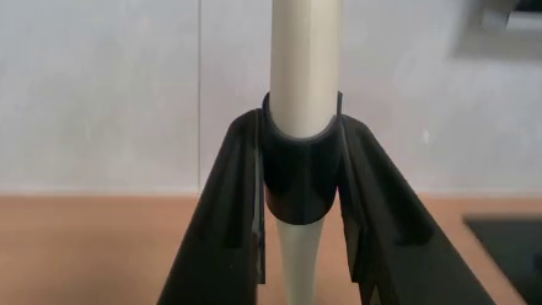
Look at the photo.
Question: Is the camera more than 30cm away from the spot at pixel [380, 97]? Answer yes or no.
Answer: yes

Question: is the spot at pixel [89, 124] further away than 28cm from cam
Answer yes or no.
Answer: yes

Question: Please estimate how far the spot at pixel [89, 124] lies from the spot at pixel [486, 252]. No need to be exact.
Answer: About 72cm, straight-line.

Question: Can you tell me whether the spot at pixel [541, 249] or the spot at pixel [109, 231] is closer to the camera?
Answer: The spot at pixel [109, 231] is nearer.

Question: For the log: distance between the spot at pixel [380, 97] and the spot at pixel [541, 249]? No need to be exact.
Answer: I get 41cm.

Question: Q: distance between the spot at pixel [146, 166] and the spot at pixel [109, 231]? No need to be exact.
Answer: That's roughly 15cm.

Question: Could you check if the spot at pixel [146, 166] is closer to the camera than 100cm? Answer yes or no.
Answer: yes

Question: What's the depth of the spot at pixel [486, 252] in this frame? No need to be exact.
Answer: Depth: 70cm.

